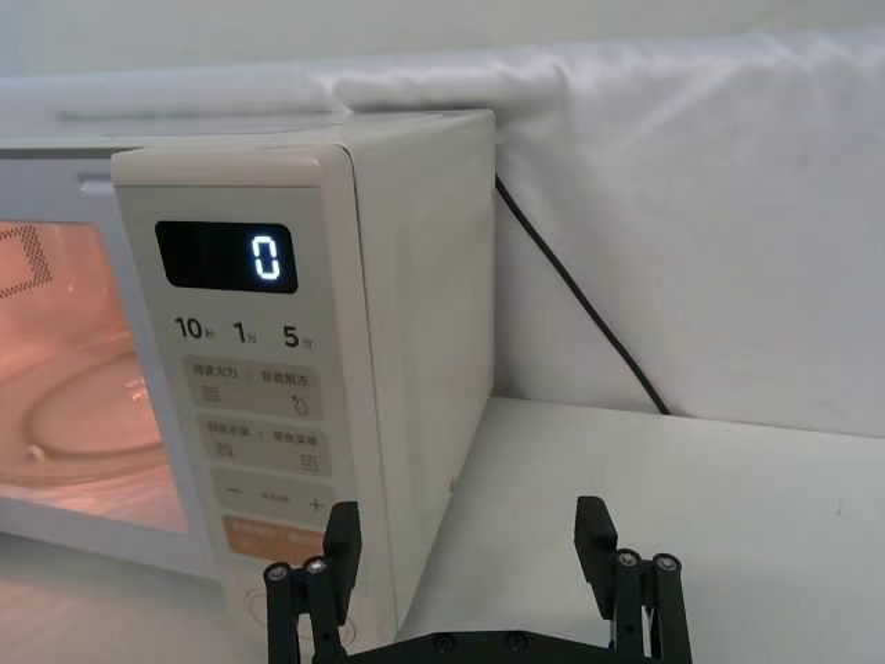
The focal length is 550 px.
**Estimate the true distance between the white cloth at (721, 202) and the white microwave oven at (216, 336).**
14.2 inches

